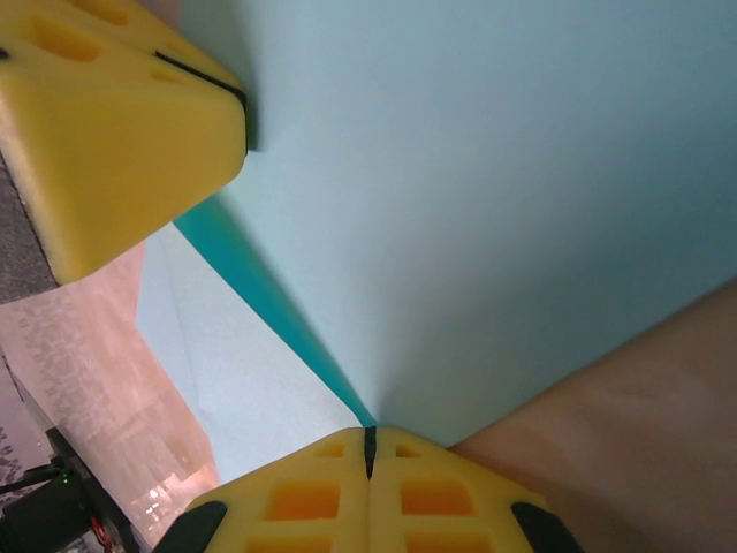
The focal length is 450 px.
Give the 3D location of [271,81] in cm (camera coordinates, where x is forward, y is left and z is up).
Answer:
(8.1, 1.8, 3.6)

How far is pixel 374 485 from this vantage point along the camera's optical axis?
0.223ft

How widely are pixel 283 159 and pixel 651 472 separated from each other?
7.7cm

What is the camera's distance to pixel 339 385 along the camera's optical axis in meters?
0.100

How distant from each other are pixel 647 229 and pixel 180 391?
0.552 feet

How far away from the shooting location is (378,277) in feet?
0.263

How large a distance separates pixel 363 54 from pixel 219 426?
135 millimetres

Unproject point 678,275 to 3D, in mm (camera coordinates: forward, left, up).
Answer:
(49, -34, 1)

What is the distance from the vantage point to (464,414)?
7.8 cm

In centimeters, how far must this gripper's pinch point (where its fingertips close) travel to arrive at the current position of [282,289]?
4.0

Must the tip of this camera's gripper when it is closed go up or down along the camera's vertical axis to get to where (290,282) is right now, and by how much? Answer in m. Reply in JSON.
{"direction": "up", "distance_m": 0.035}

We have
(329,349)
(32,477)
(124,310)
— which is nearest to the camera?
(329,349)

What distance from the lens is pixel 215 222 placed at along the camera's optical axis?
0.112 meters

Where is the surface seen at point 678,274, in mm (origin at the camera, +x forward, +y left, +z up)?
(49, -34, 1)

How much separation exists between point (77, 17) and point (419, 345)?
0.251 feet

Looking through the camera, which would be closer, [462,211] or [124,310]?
[462,211]

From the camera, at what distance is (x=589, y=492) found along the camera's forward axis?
0.066m

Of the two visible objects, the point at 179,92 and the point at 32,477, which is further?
the point at 32,477

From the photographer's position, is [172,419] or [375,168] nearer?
[375,168]

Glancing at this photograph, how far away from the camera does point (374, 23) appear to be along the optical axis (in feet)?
0.208

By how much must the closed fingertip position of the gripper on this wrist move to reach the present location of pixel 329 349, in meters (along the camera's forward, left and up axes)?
(0.005, 0.009, 0.021)

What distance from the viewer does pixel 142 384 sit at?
8.10 inches

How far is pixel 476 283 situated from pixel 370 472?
3.5 cm

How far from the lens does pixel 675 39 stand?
43mm

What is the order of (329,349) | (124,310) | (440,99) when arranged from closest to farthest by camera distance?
1. (440,99)
2. (329,349)
3. (124,310)

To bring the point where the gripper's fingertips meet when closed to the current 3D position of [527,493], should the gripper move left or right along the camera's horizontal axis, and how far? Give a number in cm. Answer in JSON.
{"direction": "right", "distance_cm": 2.3}

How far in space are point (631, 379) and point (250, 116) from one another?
0.079 m
